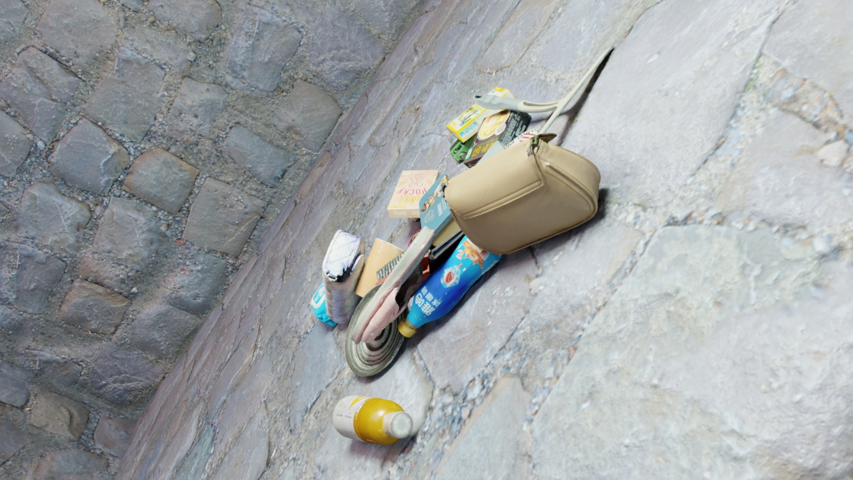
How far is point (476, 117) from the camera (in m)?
1.260
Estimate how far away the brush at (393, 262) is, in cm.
114.7
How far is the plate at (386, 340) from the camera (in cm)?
112.2
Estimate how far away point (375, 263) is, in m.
1.222
